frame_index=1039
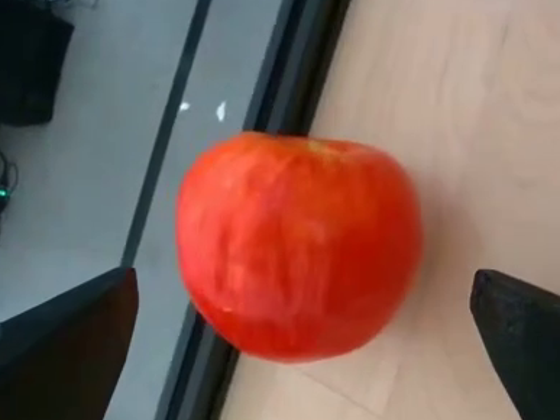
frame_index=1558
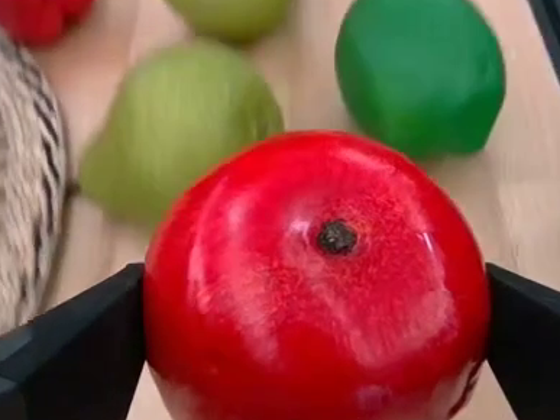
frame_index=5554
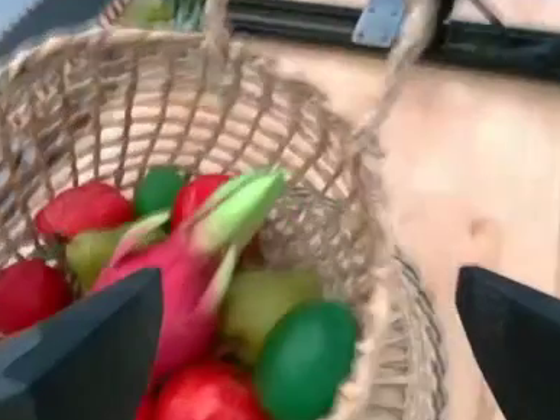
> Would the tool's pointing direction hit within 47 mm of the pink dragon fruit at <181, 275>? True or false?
False
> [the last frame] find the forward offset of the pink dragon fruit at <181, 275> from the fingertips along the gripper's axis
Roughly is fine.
152 mm
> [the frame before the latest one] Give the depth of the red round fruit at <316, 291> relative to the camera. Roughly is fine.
79 mm
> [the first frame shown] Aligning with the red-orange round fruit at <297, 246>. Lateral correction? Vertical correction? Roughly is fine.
Left: 3 mm; up: 7 mm
